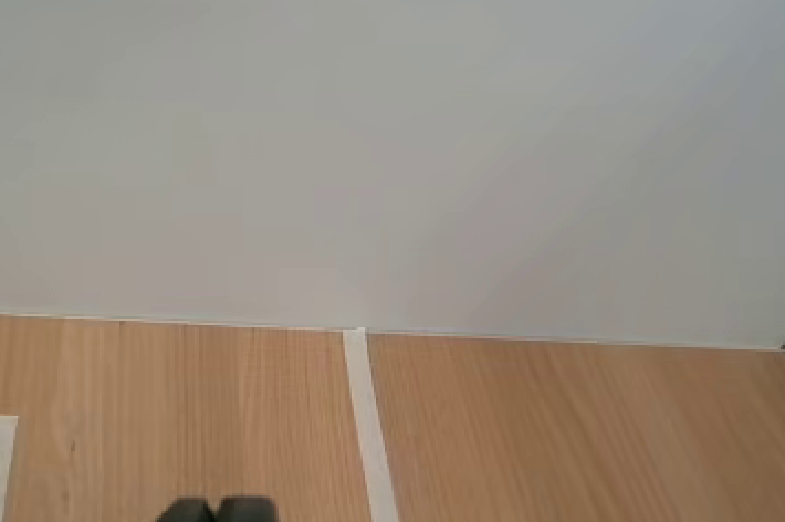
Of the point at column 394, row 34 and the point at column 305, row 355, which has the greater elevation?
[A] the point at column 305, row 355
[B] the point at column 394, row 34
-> [B] the point at column 394, row 34
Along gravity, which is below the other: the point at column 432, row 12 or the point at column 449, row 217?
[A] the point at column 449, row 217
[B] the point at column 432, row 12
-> [A] the point at column 449, row 217
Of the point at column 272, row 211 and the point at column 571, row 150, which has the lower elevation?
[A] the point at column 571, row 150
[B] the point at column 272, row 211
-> [B] the point at column 272, row 211
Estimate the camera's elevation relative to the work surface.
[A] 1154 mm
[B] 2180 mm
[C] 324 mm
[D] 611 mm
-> [C] 324 mm
